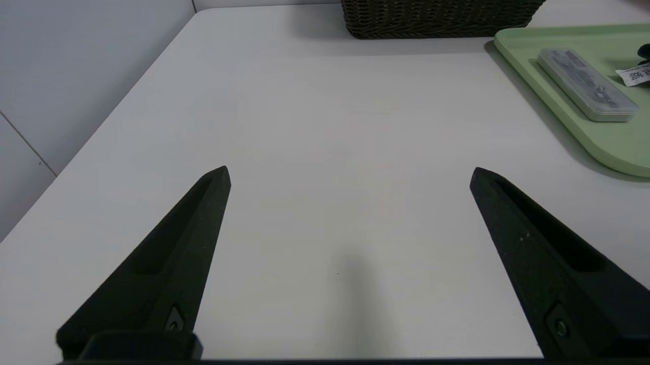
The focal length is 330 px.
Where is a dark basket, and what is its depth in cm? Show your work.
Position in the image: (378, 18)
Edge pixels: (345, 19), (530, 19)
Span in pixels = 530 - 345 = 185 px
Real span ~ 23.6 cm
Distance from the camera = focal length * real span / span in pixels = 330 * 23.6 / 185 = 42.1 cm
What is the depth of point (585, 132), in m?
0.259
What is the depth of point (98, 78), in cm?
34.2
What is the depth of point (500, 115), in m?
0.304
